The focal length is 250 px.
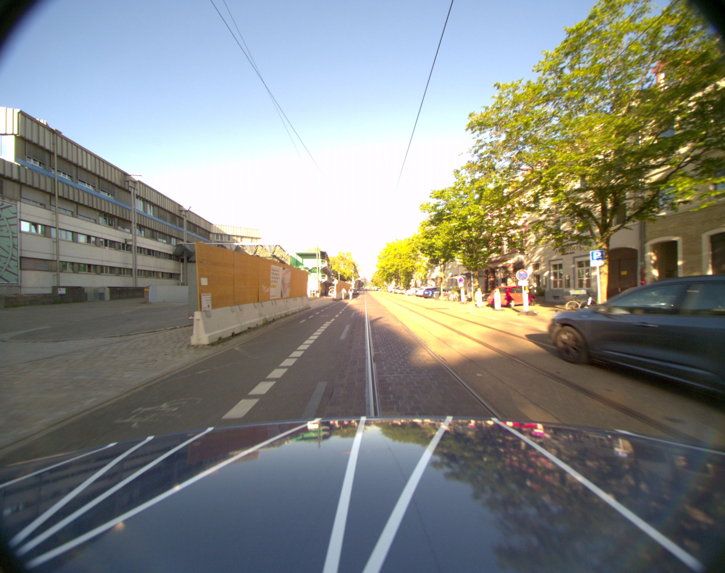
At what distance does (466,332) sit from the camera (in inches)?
379

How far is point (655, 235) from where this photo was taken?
13.1 metres

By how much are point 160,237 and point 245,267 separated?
127ft

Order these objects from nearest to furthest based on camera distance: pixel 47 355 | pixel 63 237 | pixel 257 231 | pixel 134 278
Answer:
pixel 47 355, pixel 63 237, pixel 134 278, pixel 257 231

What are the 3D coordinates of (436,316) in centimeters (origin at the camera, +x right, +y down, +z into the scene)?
(429, 157, 1511)

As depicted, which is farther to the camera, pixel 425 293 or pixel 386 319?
pixel 425 293

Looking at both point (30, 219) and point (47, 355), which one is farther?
point (30, 219)

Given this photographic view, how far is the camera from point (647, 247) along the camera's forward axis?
533 inches

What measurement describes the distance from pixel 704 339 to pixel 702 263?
13.9m

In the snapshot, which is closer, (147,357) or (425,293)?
(147,357)

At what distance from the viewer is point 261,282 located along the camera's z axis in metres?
11.6

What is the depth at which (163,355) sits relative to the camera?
6.82m

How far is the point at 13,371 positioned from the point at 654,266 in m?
24.5

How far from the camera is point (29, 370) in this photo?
5.58 m

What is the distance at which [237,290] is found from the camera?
31.1 ft

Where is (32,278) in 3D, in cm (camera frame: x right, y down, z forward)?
(-2740, -92, 2101)

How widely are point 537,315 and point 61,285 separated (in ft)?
126

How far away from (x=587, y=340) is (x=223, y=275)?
970cm

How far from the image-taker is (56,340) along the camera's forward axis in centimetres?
846

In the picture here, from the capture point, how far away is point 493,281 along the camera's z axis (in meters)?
30.2

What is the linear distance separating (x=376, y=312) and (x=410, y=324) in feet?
19.9

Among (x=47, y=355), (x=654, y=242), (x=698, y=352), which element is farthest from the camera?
(x=654, y=242)

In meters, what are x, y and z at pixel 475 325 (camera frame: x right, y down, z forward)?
(4.92, 1.59, 11.22)
